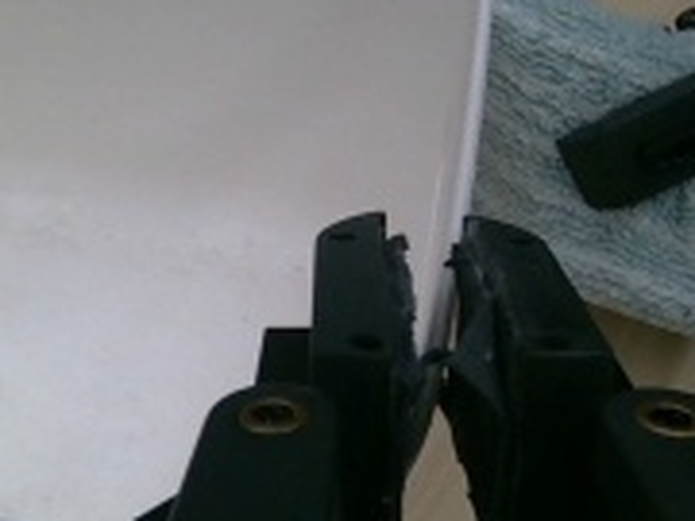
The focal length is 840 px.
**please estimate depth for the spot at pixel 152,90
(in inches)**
Approximately 10.4in.

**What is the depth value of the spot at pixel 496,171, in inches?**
9.3in from the camera.

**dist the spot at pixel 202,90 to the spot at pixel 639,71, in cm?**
Close to 13.0cm.

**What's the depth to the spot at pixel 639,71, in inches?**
The spot at pixel 639,71 sits about 8.3in away.

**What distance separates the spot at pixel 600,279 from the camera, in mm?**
About 235mm from the camera.

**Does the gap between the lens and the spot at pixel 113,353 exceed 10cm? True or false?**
true

